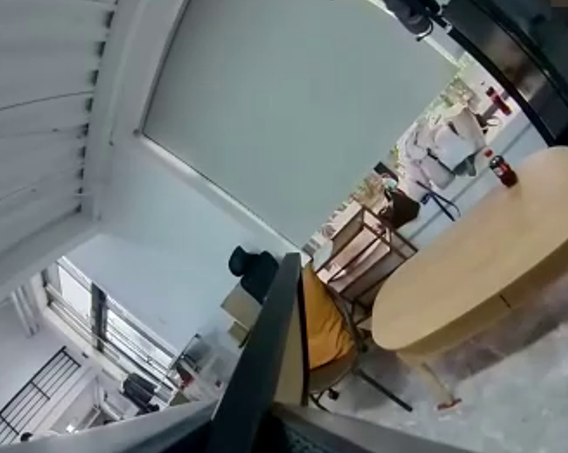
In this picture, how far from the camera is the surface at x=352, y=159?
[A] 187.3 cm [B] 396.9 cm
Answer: A
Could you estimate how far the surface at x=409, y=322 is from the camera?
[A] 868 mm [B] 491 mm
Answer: A
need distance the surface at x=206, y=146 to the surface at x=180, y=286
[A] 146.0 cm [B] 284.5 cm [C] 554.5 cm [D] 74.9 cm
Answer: A
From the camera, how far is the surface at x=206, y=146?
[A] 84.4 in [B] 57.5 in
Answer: A
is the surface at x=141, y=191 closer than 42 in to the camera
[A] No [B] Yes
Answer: A
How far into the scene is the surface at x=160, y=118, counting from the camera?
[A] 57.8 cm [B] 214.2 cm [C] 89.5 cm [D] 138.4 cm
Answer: B
